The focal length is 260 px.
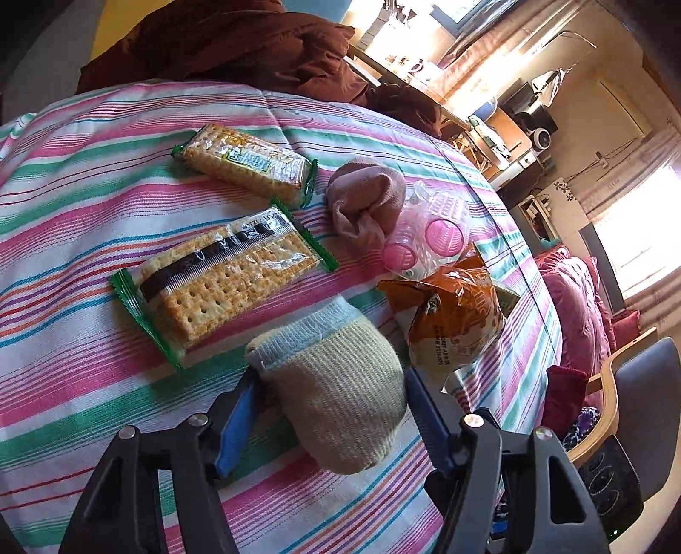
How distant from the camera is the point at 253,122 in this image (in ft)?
0.661

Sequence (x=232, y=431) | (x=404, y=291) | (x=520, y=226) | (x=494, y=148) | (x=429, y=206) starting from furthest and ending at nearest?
(x=520, y=226)
(x=494, y=148)
(x=429, y=206)
(x=404, y=291)
(x=232, y=431)

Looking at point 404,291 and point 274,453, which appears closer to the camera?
point 274,453

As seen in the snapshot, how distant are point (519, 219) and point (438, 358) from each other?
2.663 metres

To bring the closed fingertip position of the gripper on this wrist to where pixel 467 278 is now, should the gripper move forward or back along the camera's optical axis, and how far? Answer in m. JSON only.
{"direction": "forward", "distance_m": 0.021}

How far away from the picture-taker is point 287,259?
0.137 m

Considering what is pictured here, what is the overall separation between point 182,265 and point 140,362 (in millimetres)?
50

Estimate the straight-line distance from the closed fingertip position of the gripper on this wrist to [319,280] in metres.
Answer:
0.056

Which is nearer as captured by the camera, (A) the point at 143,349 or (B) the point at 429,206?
(A) the point at 143,349

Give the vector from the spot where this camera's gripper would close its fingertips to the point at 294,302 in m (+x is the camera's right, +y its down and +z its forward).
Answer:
(-0.023, -0.032, 0.018)

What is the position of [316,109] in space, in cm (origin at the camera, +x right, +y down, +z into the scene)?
(-2.2, -23.7, 26.7)

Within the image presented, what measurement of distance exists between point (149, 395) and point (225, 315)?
0.174ft

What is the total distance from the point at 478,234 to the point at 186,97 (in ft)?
1.343

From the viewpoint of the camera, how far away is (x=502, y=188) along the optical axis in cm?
192.9

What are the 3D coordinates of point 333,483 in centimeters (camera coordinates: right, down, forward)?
(-0.1, 9.5, 11.1)

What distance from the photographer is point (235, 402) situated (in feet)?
0.276

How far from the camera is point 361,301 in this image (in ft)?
0.565

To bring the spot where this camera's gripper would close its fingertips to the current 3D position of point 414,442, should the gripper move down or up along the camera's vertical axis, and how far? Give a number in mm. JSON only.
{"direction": "down", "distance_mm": 57}

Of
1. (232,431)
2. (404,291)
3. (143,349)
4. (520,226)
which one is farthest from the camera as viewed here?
(520,226)

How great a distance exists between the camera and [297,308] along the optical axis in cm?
14.8

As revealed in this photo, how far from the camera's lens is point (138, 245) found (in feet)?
0.368

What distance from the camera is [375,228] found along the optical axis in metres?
0.176

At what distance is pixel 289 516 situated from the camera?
0.303 ft

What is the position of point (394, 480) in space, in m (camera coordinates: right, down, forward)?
(0.035, 0.108, 0.125)

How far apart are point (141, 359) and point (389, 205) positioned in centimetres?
18.2

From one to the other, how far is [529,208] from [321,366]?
9.178ft

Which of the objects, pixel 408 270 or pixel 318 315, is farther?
pixel 408 270
